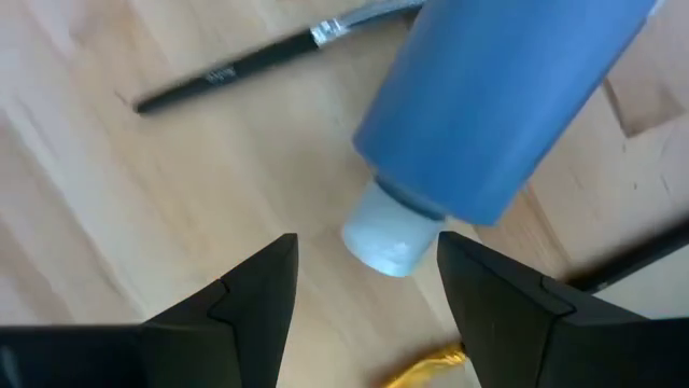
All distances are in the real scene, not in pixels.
**How long would a straight line from the spot at <66, 296> to the spot at <300, 337> be?**
Approx. 5 in

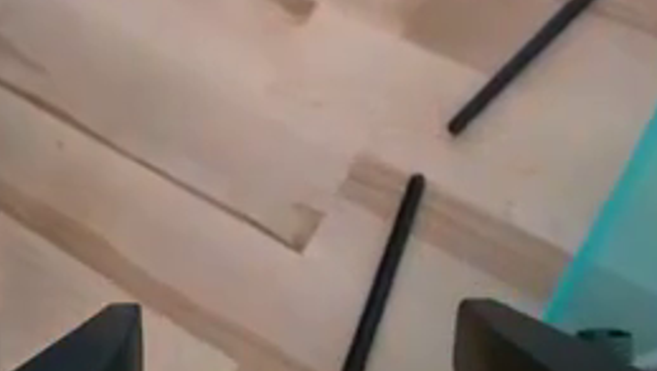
**How long would a straight line from the spot at <1, 24> to the spot at <625, 301> be?**
Approx. 10 in

